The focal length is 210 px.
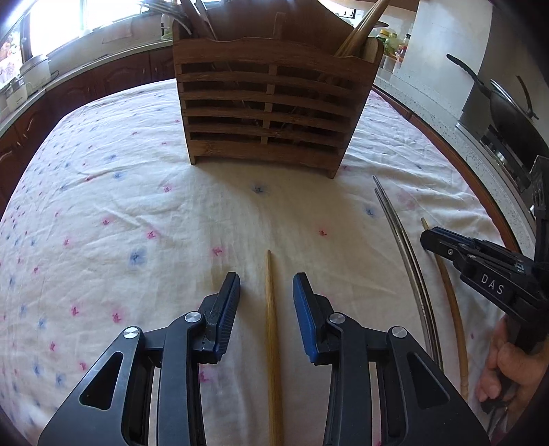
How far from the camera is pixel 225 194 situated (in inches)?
6.53

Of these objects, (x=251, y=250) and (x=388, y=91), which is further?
(x=388, y=91)

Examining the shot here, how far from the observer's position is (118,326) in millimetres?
97

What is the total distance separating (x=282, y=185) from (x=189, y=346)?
145 millimetres

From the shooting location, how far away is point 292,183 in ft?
0.597

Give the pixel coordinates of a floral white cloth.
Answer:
(120, 192)

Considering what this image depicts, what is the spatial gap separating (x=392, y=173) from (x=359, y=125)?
11.2 cm

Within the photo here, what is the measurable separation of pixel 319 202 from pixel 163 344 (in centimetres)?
15.1

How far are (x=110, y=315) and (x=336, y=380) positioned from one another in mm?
130

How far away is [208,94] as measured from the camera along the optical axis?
13.2cm

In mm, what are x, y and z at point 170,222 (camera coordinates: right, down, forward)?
(-69, -2, 145)

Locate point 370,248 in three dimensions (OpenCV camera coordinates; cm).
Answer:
(8.4, 1.8, 15.1)

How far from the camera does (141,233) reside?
0.136 m

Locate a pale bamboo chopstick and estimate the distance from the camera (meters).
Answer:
[273,329], 0.111 meters

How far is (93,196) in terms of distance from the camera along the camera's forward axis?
0.150m

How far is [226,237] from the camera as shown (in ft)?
0.471

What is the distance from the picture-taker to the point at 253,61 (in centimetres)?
11.1

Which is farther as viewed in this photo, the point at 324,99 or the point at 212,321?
the point at 324,99

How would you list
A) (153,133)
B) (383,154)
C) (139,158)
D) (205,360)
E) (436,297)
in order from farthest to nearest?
1. (383,154)
2. (153,133)
3. (139,158)
4. (436,297)
5. (205,360)
